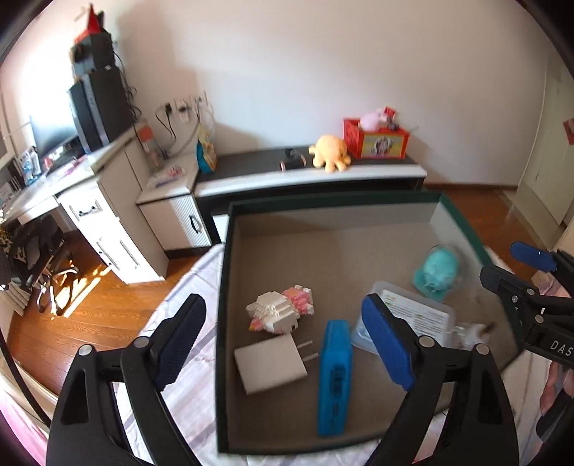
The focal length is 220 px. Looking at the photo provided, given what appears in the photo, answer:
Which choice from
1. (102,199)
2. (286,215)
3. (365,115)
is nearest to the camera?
(286,215)

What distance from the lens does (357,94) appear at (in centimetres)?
99.6

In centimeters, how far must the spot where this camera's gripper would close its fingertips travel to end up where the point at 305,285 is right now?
9.6

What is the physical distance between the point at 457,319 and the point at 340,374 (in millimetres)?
150

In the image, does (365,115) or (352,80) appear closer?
(352,80)

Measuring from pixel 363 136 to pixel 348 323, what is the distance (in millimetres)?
1038

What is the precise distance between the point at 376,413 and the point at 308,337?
0.320ft

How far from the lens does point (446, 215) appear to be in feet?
0.77

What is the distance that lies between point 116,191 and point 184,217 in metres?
0.36

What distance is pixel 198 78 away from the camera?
0.85 m

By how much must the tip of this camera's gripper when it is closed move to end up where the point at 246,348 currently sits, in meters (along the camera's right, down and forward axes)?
(-0.028, 0.056, 0.029)

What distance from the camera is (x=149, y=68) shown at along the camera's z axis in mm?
730

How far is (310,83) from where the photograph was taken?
0.94 m

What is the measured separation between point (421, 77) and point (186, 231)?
5.405ft

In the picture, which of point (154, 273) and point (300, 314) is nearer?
point (300, 314)

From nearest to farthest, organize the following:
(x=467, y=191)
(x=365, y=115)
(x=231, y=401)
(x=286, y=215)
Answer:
1. (x=231, y=401)
2. (x=286, y=215)
3. (x=365, y=115)
4. (x=467, y=191)

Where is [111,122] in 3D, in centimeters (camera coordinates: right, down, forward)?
(-77.0, -51.4, 67.8)

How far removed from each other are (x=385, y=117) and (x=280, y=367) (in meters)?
1.29

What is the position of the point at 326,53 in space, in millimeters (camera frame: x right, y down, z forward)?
(230, -931, 823)

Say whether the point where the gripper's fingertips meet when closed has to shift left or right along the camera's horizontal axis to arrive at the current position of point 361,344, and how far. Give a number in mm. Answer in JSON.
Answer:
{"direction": "right", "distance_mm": 66}

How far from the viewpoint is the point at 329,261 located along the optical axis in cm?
24.2

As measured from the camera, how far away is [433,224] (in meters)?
0.27

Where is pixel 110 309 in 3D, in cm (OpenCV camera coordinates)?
(-98.6, 42.6, 93.9)

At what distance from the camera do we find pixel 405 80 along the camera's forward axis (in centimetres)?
91.7

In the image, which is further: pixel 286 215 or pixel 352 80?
pixel 352 80

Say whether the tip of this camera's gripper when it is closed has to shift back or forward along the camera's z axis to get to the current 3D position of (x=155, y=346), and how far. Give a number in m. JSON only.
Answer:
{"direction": "back", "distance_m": 0.066}

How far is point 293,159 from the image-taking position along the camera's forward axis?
3.257 ft
